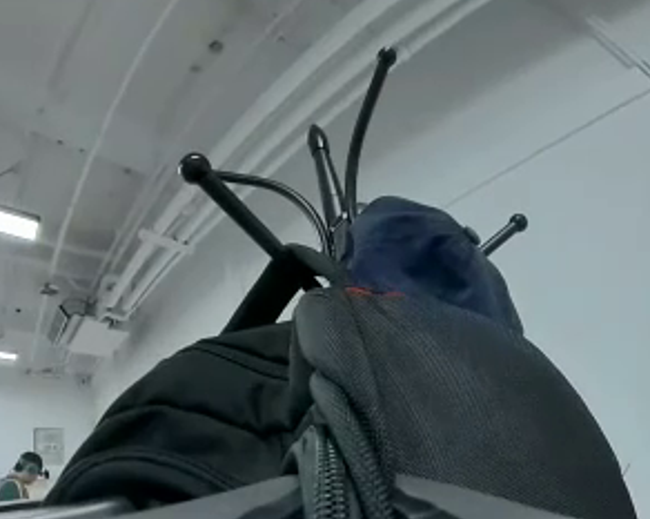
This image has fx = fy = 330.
Give the depth of the spot at pixel (515, 52) relative to the camera.
Answer: 135.2 centimetres.
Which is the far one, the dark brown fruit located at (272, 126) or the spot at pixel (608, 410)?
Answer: I can't see the dark brown fruit here.
Find the distance between the coat rack located at (332, 188) and the camera.
Answer: 41.4 centimetres.
Along the viewing direction, how far away is the spot at pixel (156, 495)?
Answer: 14.1 centimetres.
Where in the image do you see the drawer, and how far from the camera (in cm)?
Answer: I can't tell, because I don't see any drawer.
